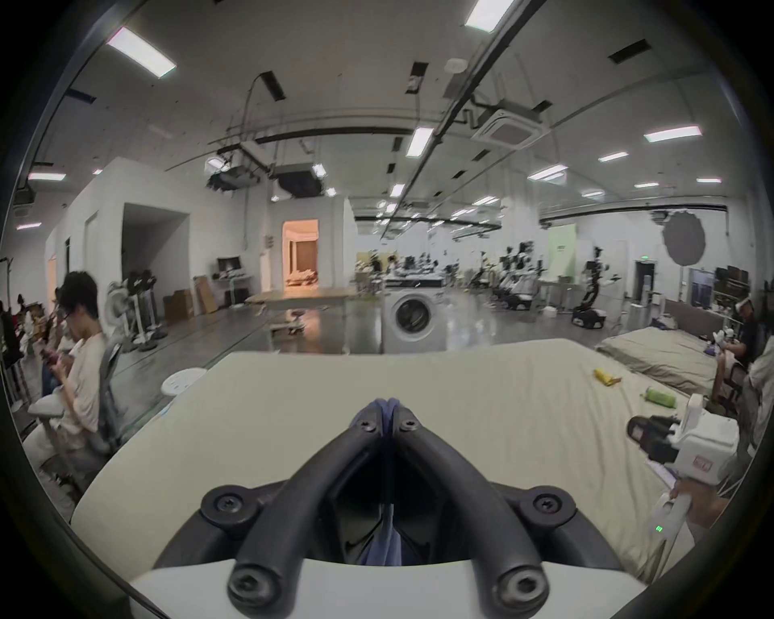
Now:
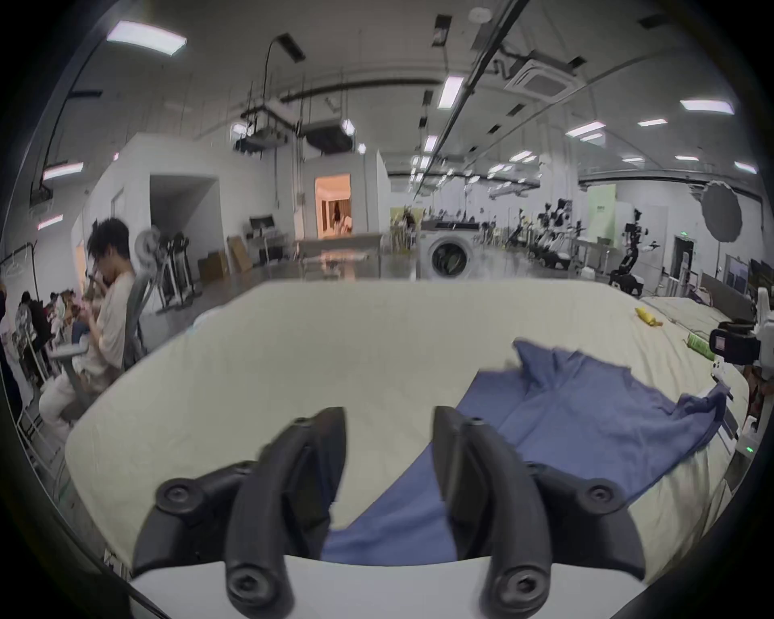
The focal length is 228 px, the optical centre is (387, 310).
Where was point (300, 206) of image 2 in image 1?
[268, 249]
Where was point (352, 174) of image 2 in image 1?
[320, 220]
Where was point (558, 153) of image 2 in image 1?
[520, 196]
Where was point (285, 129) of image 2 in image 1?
[258, 170]
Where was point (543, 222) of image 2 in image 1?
[505, 265]
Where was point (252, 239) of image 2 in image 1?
[218, 280]
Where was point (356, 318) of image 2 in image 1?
[327, 410]
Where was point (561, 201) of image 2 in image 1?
[523, 244]
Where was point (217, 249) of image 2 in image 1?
[183, 288]
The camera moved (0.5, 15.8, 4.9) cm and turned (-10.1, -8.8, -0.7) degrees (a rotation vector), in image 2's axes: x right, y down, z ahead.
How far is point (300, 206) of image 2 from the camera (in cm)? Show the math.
Same point in image 1: (268, 249)
Lens distortion: too large to triangulate
Estimated depth ≈ 619.4 cm
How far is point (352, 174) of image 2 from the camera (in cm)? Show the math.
Same point in image 1: (320, 220)
Lens distortion: too large to triangulate
Estimated depth ≈ 607.5 cm
